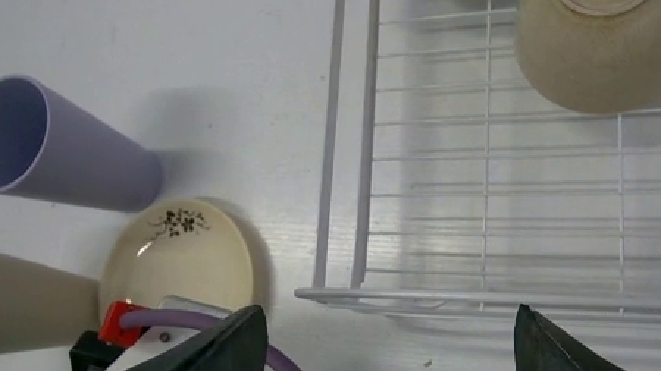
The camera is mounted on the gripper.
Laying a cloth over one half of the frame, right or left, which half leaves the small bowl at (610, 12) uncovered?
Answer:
Left.
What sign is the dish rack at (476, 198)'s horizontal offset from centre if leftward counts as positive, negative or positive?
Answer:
Negative.
